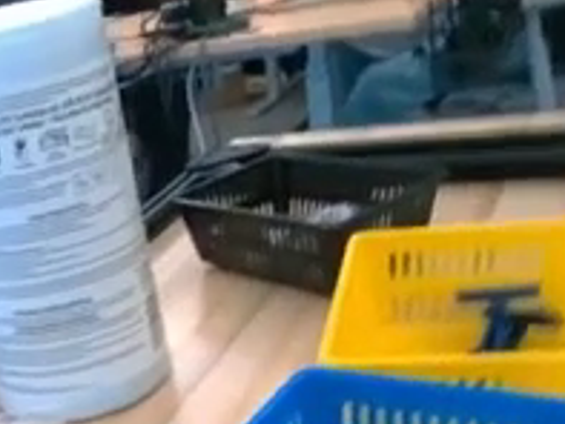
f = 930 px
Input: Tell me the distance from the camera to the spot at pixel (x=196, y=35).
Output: 215.8 cm
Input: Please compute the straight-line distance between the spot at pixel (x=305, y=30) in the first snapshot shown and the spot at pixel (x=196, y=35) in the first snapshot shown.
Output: 26.8 cm
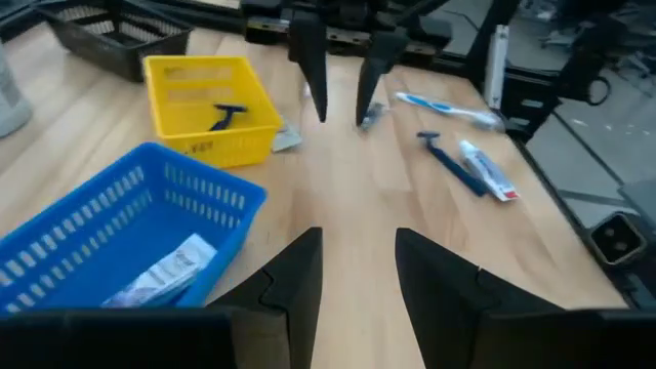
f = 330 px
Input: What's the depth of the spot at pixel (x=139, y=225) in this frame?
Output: 27.5 cm
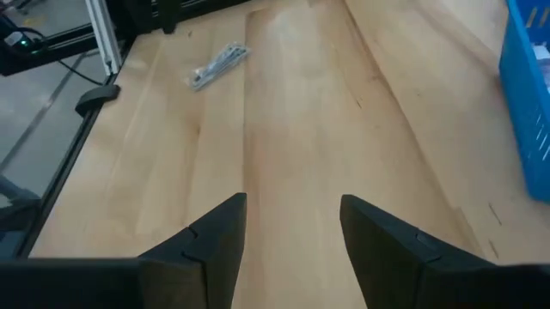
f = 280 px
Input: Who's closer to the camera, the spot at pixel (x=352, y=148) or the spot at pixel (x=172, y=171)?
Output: the spot at pixel (x=352, y=148)
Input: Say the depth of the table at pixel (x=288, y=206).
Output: 20.2 cm
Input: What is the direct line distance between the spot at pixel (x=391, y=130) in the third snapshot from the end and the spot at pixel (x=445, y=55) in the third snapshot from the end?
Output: 137.3 cm
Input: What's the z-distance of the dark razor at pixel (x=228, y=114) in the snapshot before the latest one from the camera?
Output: 39.3 cm
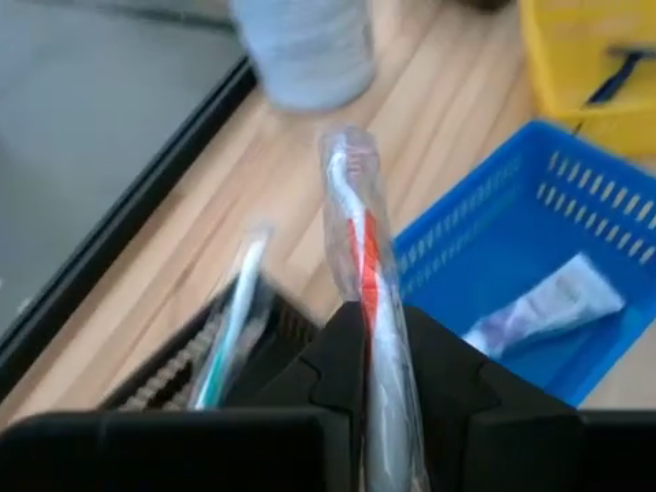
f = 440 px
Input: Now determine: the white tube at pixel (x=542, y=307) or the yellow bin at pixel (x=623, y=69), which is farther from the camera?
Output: the yellow bin
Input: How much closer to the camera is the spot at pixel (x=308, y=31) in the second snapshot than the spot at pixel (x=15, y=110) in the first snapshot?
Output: 16.9 cm
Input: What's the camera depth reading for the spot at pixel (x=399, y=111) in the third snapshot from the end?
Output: 51.2 cm
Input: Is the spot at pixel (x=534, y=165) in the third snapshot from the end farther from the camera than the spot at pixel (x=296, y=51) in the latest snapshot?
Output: yes
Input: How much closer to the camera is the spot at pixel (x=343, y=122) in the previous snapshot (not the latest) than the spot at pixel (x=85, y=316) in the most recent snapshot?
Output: 8.6 cm
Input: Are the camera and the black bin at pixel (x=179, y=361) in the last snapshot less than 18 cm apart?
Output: no
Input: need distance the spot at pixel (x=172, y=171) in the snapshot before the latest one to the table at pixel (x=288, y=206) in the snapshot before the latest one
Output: 11.7 cm
